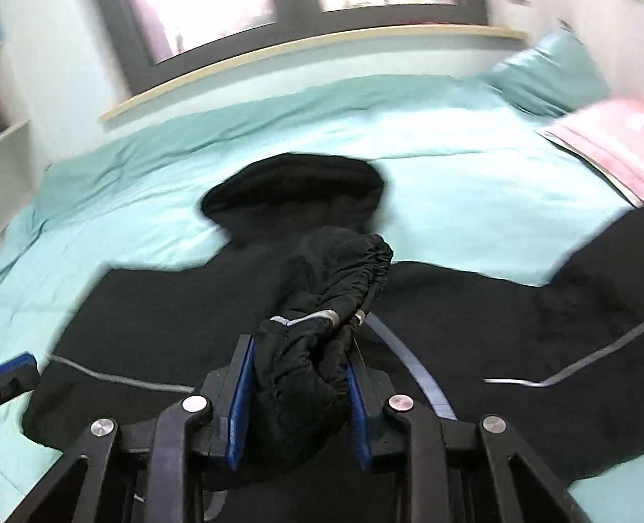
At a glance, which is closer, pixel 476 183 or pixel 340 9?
pixel 476 183

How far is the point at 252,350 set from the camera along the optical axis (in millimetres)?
107

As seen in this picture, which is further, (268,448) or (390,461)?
(268,448)

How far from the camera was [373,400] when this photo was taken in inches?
3.18

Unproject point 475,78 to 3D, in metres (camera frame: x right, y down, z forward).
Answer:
(0.429, -0.493, 0.682)

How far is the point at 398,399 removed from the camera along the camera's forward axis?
7.8cm

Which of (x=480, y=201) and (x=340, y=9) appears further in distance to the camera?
(x=340, y=9)

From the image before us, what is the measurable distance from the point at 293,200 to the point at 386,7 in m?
0.697

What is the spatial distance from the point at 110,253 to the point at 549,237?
30.09 inches

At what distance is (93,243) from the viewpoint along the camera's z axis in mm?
562

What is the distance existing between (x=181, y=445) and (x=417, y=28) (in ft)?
2.939

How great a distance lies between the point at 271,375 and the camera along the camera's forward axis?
0.314ft

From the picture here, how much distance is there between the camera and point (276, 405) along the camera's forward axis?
93mm

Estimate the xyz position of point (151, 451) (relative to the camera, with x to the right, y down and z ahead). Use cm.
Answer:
(-3.8, 4.3, 5.4)

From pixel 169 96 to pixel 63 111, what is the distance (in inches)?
15.60

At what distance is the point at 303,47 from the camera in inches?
25.70

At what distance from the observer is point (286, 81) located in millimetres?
718
